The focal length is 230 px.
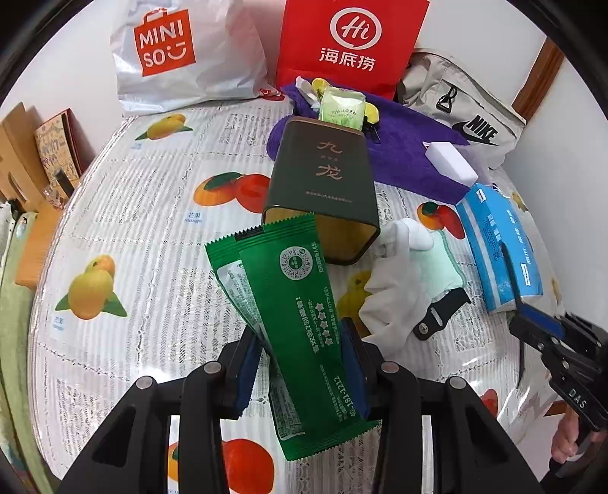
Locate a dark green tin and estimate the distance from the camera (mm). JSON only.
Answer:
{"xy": [323, 182], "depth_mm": 152}

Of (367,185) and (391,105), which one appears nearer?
(367,185)

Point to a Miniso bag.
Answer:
(182, 57)

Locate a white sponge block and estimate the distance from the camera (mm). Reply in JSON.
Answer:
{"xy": [452, 162], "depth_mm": 267}

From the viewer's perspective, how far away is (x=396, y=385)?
0.066m

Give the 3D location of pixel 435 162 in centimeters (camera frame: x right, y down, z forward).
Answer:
(20.8, -15.7, 29.1)

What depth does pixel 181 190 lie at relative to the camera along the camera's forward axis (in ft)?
0.677

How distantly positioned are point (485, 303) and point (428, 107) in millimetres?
370

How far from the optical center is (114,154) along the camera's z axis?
0.715 ft

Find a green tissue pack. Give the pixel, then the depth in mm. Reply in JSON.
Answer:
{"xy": [342, 106], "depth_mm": 236}

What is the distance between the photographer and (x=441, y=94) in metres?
0.297

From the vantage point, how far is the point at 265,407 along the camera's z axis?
0.138 meters

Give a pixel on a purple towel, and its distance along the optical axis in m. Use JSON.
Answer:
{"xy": [410, 152], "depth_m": 0.302}

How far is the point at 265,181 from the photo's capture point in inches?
8.95

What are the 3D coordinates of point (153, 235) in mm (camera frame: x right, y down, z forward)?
(-133, -26, 181)

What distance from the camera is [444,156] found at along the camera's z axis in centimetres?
27.2

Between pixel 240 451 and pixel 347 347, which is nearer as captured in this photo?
pixel 347 347

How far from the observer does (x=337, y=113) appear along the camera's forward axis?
24.0cm

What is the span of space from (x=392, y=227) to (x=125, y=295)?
229 millimetres

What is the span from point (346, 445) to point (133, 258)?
231mm

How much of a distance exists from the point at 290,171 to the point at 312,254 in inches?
2.91

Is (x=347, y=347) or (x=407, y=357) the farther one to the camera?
(x=407, y=357)
